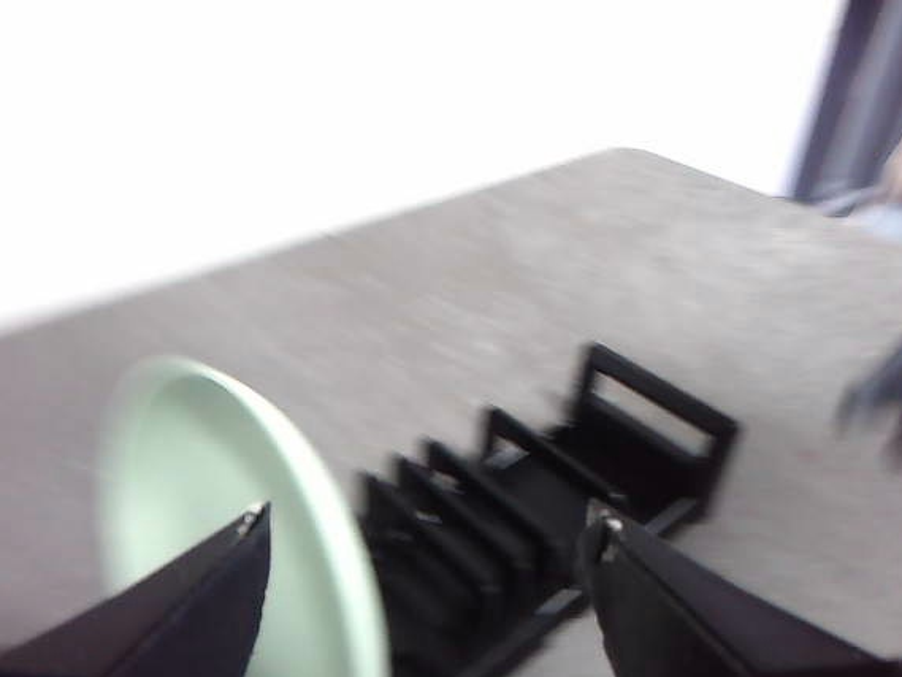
Give the lateral move that would center the gripper on the pale green plate near (200, 451). Give it in mm. No need to be exact. Answer: Left: 104 millimetres.
Camera distance of the pale green plate near (200, 451), in mm? No need to be exact. Answer: Approximately 330 millimetres.
